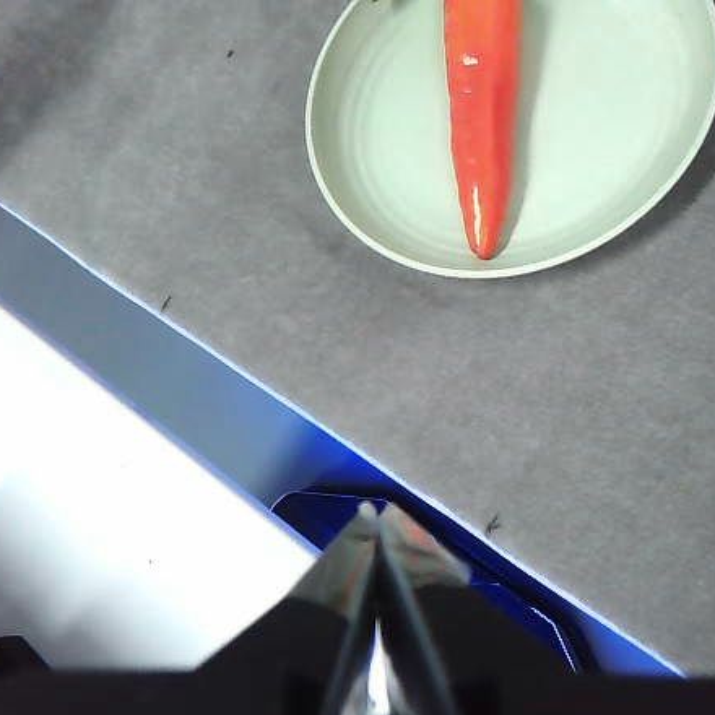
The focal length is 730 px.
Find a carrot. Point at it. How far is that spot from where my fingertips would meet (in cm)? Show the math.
Where the fingertips would meet: pixel (379, 529), depth ~ 13.4 cm
Carrot: pixel (481, 28), depth ~ 35.7 cm
Forward = object depth - fingertip depth = 35.7 - 13.4 = 22.3 cm
Right of the fingertips ~ 4.9 cm
Down from the fingertips ~ -20.0 cm
Straight-line distance = sqrt(forward**2 + right**2 + down**2) = sqrt(22.3**2 + 4.9**2 + (-20.0)**2) = 30.4 cm
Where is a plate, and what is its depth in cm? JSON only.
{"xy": [621, 73], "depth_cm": 35.8}
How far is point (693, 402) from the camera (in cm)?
31.5
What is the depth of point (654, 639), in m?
0.298
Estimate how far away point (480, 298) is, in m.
0.357
